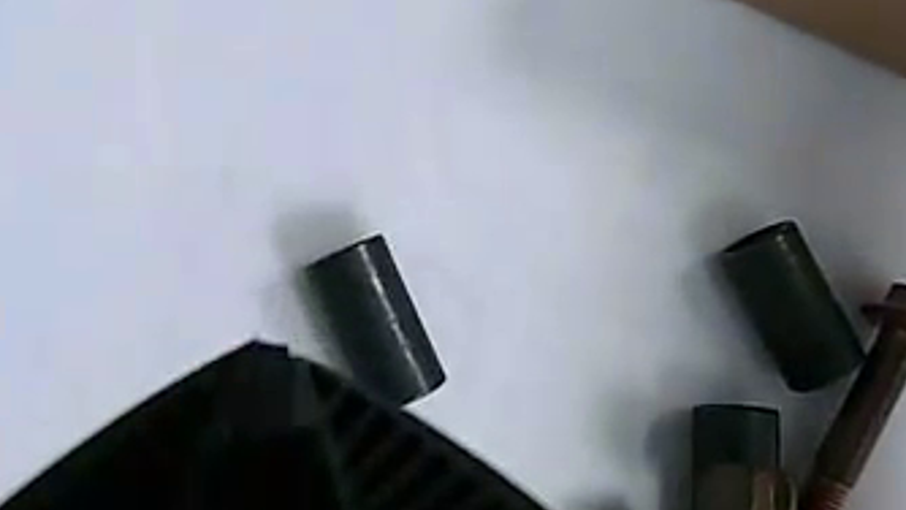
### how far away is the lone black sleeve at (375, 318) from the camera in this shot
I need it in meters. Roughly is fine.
~0.24 m

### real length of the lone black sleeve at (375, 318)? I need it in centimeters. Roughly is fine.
~3 cm

